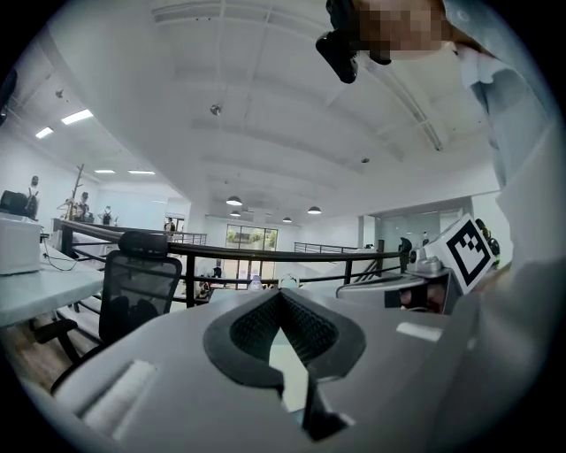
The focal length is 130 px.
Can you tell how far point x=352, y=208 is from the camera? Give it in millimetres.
It's about 4790 millimetres away.
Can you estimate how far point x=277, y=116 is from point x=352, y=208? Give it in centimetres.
That's roughly 410.8 centimetres.
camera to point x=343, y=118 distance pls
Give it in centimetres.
230.7 centimetres, roughly.
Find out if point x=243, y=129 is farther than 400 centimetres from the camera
No
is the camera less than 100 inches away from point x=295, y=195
No
